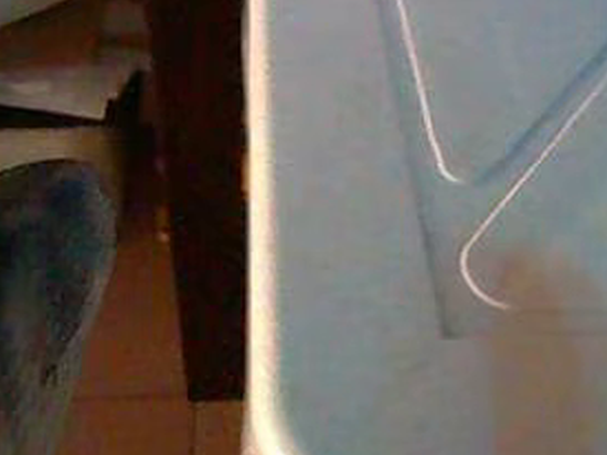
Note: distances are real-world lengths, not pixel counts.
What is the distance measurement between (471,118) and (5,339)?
113mm

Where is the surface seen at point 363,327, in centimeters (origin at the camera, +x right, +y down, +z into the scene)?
(0.9, 1.5, 13.5)

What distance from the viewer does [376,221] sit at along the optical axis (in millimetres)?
149

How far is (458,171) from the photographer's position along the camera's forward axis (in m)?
0.158

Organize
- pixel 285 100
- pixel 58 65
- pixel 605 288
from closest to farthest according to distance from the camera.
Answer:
pixel 605 288 → pixel 285 100 → pixel 58 65

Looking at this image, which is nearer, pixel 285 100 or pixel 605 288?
pixel 605 288

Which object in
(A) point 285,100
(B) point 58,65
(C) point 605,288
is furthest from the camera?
(B) point 58,65

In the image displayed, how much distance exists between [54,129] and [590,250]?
76.1 centimetres

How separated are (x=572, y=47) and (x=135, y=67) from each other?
70.4 cm

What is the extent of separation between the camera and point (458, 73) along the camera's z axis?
0.581 feet

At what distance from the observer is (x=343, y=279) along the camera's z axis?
0.141m

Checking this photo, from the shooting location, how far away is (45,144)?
859mm

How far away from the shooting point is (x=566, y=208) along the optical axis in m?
0.153

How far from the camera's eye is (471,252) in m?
0.145

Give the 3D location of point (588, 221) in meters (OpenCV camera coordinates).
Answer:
(0.048, -0.001, 0.151)

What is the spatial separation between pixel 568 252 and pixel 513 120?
3.3 centimetres

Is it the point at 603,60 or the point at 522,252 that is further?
the point at 603,60

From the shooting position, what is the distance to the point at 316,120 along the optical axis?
0.167 metres

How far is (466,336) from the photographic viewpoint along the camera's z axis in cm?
13.4

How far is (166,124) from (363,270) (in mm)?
503

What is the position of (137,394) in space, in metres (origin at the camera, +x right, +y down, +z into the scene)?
(-0.158, 0.159, 0.888)
